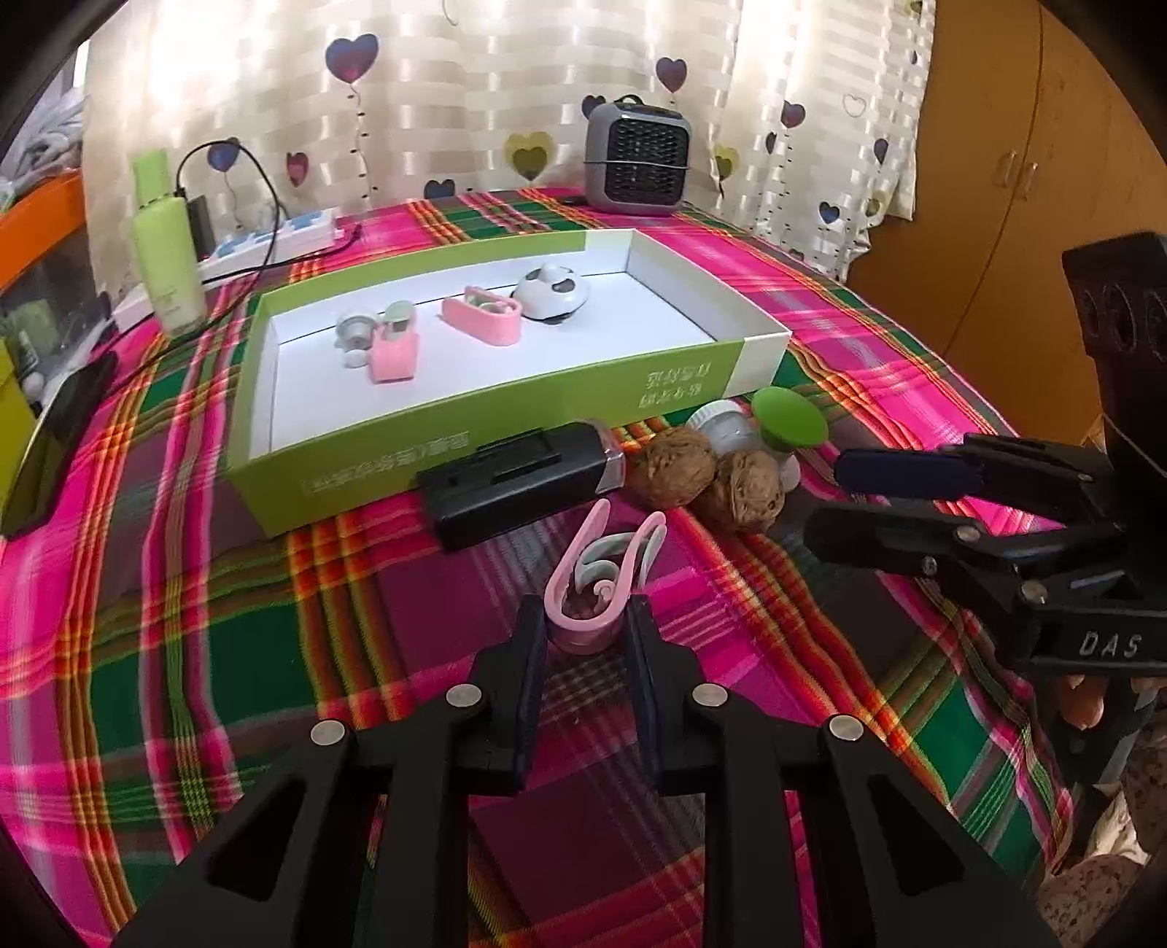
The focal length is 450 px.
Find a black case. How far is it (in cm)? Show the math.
Position in the image: (522, 484)
Endpoints: (426, 516), (611, 445)
Size in the image = √((611 - 426)² + (516 - 445)²) = 198 px
Physical size ≈ 6.4 cm
Depth = focal length · physical size / size in the image = 450 · 6.4 / 198 = 14.5 cm
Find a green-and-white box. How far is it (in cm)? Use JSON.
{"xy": [510, 408], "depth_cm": 14.6}
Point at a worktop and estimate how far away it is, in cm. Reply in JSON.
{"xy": [218, 656], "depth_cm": 10.2}
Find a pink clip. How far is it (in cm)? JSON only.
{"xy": [601, 583], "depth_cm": 12.2}
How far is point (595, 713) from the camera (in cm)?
11.2
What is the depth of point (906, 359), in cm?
28.3
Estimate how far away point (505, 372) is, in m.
0.202
